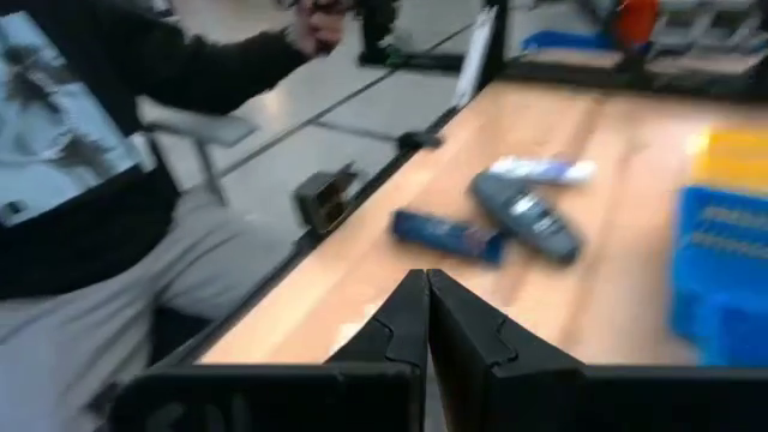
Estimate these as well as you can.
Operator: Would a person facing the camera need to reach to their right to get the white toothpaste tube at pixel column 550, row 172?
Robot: no
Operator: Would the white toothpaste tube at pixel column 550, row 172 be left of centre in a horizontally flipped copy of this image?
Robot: yes
